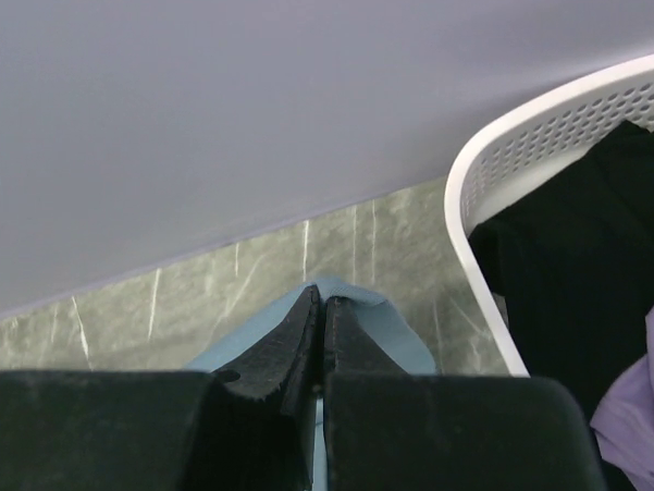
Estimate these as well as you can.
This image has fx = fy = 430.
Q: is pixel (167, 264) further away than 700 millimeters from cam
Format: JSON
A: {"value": false}
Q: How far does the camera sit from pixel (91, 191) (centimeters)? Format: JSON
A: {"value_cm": 27.0}
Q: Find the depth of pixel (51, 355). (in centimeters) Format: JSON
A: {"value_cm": 41.1}
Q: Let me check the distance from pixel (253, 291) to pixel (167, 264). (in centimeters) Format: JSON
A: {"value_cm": 9.1}
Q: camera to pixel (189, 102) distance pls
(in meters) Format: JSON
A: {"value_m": 0.217}
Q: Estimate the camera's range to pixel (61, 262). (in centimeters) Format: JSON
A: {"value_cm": 35.9}
